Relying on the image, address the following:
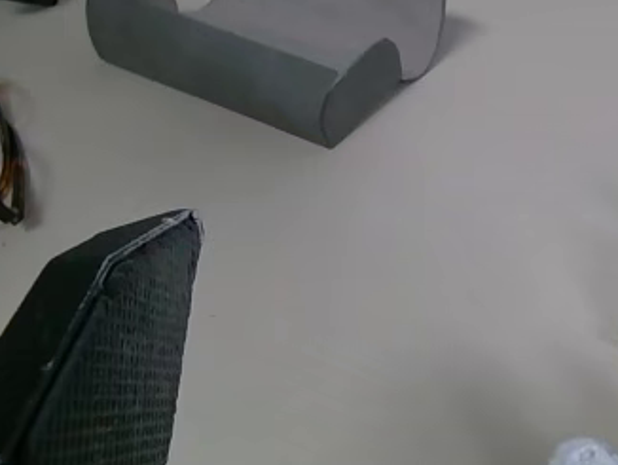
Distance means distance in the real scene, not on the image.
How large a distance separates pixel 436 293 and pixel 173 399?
164 mm

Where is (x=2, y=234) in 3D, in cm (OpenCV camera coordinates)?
(-11.3, 0.0, 29.0)

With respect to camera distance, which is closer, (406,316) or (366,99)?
(406,316)

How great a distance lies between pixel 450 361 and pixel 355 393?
3.0 cm

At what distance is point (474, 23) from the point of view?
0.377 m

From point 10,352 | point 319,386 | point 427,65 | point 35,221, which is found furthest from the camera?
point 427,65

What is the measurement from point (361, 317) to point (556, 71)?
0.172 meters

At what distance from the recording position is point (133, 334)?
0.078m

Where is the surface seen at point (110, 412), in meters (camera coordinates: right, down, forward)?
(-0.018, 0.017, 0.073)

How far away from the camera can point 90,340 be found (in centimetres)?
6.9

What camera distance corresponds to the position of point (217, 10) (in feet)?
1.355

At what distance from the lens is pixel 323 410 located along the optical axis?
0.215m

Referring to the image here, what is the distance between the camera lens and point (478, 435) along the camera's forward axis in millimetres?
202

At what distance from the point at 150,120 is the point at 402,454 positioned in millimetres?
200

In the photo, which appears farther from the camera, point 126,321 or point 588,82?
point 588,82

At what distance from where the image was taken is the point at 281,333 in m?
0.238

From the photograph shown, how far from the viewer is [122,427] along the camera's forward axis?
0.075 metres

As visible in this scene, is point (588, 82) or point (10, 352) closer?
point (10, 352)

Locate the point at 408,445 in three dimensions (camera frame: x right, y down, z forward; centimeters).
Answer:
(2.7, 5.7, 20.3)

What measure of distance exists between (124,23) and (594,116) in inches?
8.69

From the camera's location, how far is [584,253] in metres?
0.248

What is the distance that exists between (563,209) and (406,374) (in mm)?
92

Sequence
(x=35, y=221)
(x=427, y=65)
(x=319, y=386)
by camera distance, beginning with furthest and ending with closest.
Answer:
(x=427, y=65)
(x=35, y=221)
(x=319, y=386)
